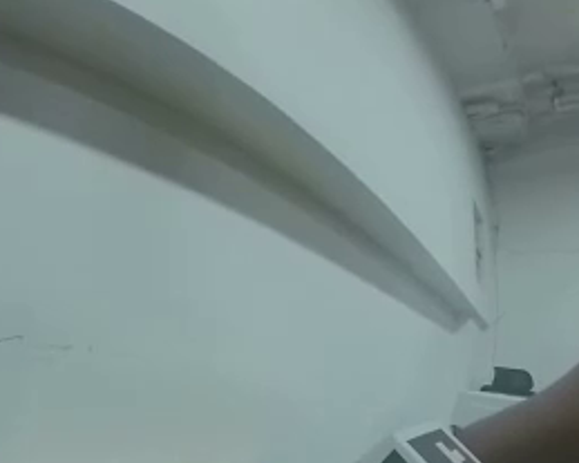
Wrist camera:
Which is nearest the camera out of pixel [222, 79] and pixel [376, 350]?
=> Pixel [222, 79].
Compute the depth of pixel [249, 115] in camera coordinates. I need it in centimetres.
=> 68.5 cm.
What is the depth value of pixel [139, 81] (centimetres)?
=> 57.4 cm.
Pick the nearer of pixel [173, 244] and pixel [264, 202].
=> Pixel [173, 244].
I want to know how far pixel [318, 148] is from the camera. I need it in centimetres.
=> 79.0 cm.
